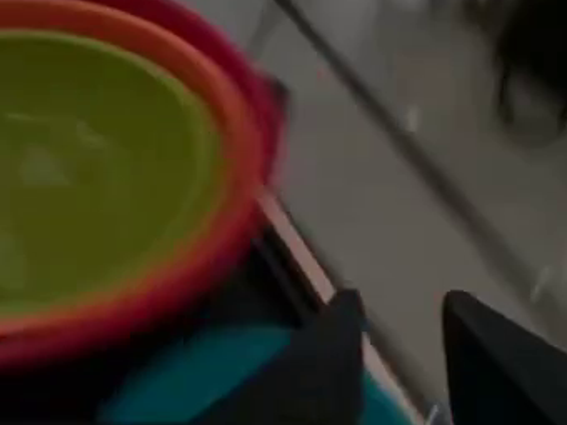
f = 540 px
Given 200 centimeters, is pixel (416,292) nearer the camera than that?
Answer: Yes
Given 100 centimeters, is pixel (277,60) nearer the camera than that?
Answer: No
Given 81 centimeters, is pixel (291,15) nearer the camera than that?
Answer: No
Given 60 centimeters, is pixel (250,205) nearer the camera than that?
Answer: Yes
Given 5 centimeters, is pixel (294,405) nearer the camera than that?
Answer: No
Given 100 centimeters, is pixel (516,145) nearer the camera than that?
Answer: No
